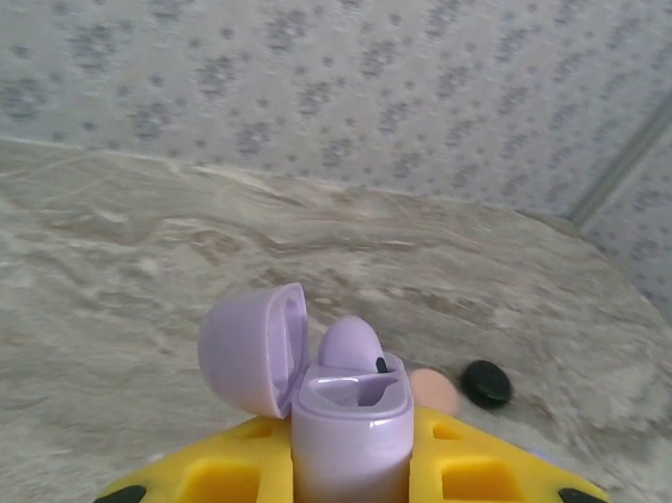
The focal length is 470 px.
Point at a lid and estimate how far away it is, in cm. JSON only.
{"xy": [254, 333], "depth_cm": 7.1}
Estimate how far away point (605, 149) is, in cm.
81.9
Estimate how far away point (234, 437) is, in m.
0.076
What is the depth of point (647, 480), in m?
0.441
